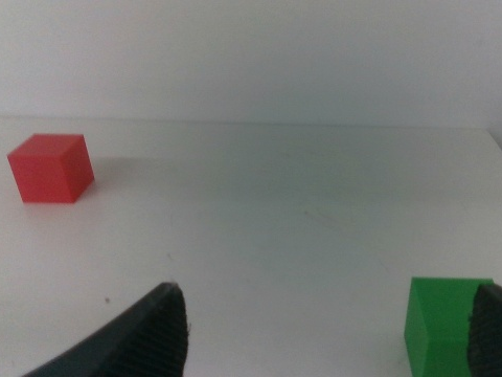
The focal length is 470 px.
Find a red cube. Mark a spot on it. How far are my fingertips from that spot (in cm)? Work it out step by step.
Where the fingertips would meet: at (327, 318), depth ≈ 11.9 cm
Red cube: at (51, 167), depth ≈ 44.1 cm
Forward = object depth - fingertip depth = 44.1 - 11.9 = 32.2 cm
Right of the fingertips ≈ -23.7 cm
Down from the fingertips ≈ -5.4 cm
Distance = √(forward² + right² + down²) = √(32.2² + (-23.7)² + (-5.4)²) = 40.3 cm
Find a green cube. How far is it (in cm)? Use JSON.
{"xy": [447, 322], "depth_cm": 25.3}
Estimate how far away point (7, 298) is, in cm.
34.4
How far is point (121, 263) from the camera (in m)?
0.38
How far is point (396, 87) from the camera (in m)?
0.61
